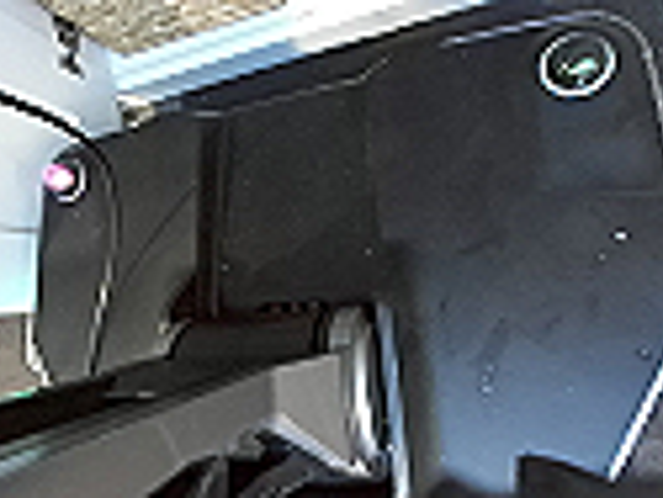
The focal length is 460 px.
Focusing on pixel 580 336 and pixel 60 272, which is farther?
pixel 60 272

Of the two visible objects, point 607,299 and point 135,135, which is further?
point 135,135

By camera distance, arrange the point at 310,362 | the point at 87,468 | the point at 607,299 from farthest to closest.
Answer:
the point at 607,299 → the point at 310,362 → the point at 87,468

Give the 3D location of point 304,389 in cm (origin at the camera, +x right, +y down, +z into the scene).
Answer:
(-1.6, 8.4, 27.6)

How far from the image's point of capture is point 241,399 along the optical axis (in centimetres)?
21.7

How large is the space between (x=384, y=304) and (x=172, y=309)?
22.7 centimetres

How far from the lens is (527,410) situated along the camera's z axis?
1.202 ft

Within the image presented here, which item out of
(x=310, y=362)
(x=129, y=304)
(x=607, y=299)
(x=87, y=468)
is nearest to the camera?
(x=87, y=468)

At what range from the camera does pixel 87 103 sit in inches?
28.06

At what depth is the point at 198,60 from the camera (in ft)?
2.402

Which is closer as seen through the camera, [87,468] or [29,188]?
[87,468]

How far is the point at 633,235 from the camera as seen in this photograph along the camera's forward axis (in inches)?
14.52

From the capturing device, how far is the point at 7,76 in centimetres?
57.7

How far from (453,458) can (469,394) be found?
0.169 ft

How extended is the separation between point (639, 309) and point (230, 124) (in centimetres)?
44.6

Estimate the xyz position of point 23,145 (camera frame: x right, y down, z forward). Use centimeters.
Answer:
(-41.0, -13.8, 58.8)

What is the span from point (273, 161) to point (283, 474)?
34.6cm

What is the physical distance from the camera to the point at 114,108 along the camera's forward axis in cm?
77.0

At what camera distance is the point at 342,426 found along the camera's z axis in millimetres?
310

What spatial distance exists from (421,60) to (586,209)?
0.656 feet

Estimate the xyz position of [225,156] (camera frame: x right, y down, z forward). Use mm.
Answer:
(-125, -109, 538)

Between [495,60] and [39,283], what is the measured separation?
1.822 feet

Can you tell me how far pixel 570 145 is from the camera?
1.291 ft
